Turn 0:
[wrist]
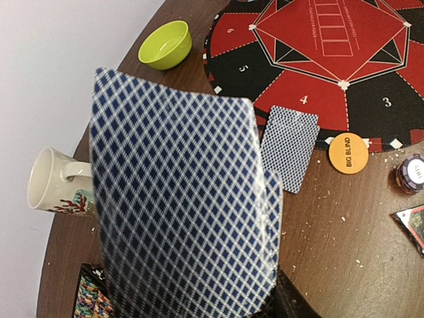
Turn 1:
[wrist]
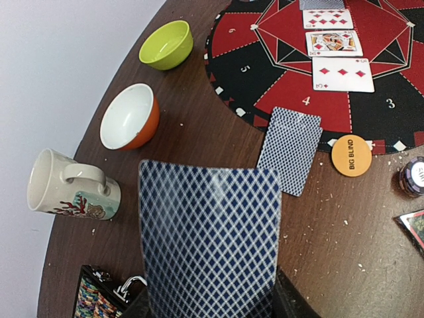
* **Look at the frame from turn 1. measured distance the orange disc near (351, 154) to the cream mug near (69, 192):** 0.354 m
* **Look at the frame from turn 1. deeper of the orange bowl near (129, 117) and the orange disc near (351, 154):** The orange bowl
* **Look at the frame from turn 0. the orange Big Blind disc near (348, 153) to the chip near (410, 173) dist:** 0.078 m
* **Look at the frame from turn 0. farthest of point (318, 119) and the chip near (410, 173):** Point (318, 119)
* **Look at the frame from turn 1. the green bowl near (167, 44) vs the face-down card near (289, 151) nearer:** The face-down card
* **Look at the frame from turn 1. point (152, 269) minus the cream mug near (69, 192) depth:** -0.181 m
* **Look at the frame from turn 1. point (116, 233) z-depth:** 0.329 m
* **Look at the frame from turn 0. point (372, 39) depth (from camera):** 0.254 m
